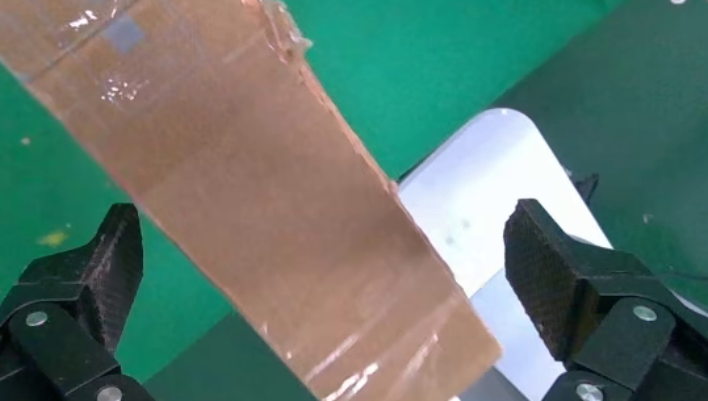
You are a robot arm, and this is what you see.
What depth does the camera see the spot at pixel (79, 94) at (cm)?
about 13.1cm
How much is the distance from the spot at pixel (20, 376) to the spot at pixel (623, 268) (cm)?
about 12.2cm
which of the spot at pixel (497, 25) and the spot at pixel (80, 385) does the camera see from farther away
the spot at pixel (497, 25)
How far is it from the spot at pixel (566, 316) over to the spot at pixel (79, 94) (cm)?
about 12.3cm
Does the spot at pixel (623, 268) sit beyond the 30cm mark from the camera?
no
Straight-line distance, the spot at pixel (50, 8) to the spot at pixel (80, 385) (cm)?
about 8.7cm
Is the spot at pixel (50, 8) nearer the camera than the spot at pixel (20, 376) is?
no
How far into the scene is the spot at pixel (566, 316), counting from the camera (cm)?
about 13.1cm
